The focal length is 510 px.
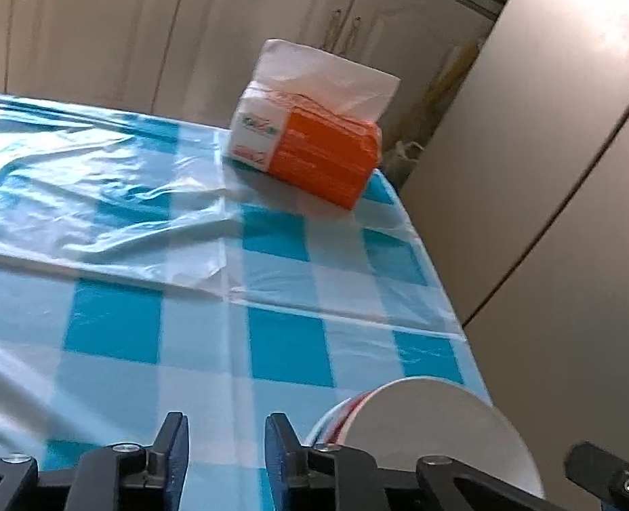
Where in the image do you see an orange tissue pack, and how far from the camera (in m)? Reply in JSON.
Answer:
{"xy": [313, 146], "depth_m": 0.390}

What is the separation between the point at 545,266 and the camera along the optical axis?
0.664m

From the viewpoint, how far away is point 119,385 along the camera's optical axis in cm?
22.4

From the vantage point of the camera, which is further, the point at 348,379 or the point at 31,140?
the point at 31,140

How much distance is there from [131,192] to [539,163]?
599mm

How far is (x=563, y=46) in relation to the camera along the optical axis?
662mm

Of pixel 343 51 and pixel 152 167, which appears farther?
pixel 343 51

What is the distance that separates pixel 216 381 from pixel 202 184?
0.551 feet

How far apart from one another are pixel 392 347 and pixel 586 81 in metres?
0.545

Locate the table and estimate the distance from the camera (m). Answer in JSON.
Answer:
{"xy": [123, 309], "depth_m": 0.258}

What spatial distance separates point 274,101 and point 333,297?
0.154 meters

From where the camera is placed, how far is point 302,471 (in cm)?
9.6

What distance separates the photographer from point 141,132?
0.387 meters

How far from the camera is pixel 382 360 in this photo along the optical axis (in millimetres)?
309

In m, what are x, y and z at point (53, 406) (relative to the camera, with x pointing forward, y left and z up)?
(0.200, 0.116, -0.067)

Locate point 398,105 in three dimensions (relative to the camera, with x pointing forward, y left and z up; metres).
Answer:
(1.233, -0.216, 0.375)

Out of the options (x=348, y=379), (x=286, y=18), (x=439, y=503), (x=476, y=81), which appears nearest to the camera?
(x=439, y=503)

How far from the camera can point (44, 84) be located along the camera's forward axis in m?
0.999

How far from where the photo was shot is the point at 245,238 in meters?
0.343
